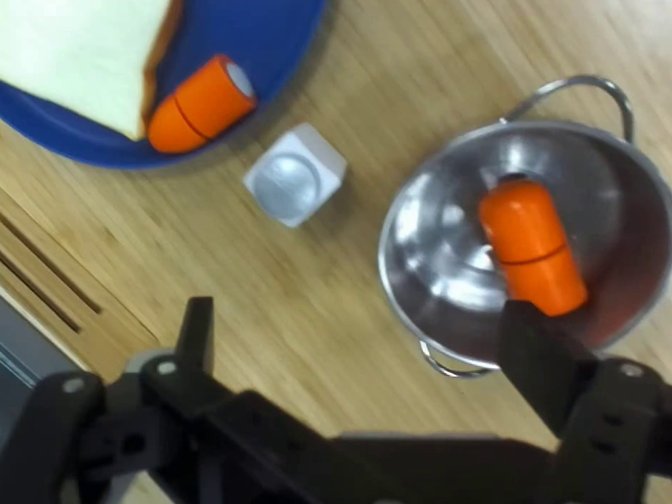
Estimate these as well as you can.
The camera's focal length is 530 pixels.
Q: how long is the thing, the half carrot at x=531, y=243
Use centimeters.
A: Approximately 7.1 cm.
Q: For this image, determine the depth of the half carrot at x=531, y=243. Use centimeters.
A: Estimated at 25.0 cm.
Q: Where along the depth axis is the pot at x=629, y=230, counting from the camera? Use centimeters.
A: Its depth is about 24.9 cm.
